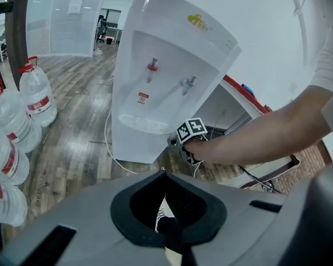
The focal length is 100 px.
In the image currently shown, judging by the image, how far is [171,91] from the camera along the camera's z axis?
27.7 centimetres

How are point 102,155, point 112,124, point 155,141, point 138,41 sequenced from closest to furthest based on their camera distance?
point 138,41
point 112,124
point 155,141
point 102,155

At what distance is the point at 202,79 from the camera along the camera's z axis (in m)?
0.242

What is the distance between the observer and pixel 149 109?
0.334 m

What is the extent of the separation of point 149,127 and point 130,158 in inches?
15.28

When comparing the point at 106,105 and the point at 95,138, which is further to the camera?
the point at 106,105

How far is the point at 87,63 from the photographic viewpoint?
128.4cm

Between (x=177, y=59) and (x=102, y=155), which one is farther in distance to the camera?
(x=102, y=155)

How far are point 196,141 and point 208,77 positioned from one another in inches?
8.08

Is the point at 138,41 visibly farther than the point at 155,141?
No

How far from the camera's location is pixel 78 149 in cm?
55.1

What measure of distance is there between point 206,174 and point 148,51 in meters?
1.111

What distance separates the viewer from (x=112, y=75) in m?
1.313

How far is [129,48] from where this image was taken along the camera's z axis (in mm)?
157

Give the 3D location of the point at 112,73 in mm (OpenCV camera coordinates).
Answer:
(-947, -1043, 1364)

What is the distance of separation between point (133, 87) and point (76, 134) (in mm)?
739

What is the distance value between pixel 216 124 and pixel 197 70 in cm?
131.6

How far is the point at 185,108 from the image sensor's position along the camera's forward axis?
0.333 m

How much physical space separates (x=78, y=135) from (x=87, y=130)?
0.086 meters

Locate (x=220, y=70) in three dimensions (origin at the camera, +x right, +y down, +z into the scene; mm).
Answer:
(151, -173, 211)

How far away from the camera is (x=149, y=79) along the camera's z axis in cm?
23.6

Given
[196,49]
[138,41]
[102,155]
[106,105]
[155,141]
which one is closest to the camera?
[138,41]

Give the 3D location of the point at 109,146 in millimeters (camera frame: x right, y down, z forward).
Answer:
(-449, 107, 684)
